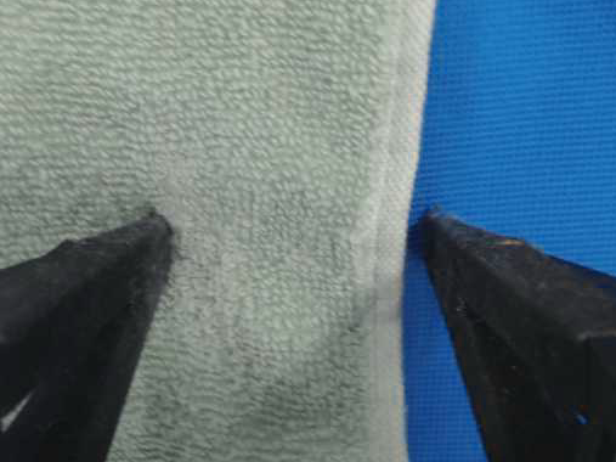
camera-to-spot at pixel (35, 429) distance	125 millimetres
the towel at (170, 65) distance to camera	151 millimetres
